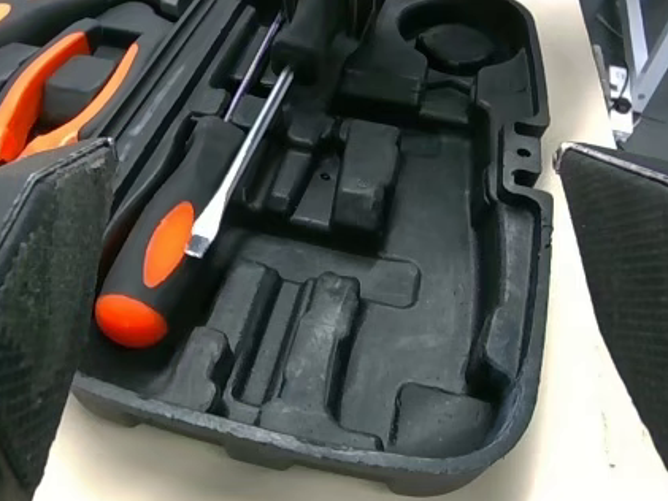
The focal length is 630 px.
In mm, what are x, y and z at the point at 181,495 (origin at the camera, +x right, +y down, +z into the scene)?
(-45, 72, 187)

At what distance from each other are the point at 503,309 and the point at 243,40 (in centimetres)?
16.9

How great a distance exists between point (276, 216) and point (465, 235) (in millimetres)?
70

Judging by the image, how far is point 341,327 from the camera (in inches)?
7.46

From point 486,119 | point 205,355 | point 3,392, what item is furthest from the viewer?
point 486,119

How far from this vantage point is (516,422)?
0.160 meters

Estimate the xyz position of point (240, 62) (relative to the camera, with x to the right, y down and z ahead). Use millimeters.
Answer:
(-41, -83, 266)

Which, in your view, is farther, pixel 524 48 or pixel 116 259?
pixel 524 48

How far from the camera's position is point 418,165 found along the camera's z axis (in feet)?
0.823

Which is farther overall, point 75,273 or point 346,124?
point 346,124

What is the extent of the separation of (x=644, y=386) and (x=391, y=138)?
0.173 m

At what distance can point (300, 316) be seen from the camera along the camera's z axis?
196 mm

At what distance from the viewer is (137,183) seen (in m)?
0.210

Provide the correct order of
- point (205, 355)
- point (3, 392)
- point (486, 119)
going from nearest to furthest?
point (3, 392), point (205, 355), point (486, 119)

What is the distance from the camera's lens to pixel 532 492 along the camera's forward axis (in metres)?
0.192

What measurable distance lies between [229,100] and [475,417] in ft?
0.494

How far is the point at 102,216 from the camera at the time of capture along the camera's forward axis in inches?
3.69

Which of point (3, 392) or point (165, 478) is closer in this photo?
point (3, 392)

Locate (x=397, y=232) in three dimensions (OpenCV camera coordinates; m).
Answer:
(0.023, -0.007, 0.230)

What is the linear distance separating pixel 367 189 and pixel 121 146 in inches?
3.49

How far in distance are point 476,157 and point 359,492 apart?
0.132 m

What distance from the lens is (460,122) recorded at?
259 mm

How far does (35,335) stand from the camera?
6.9 cm
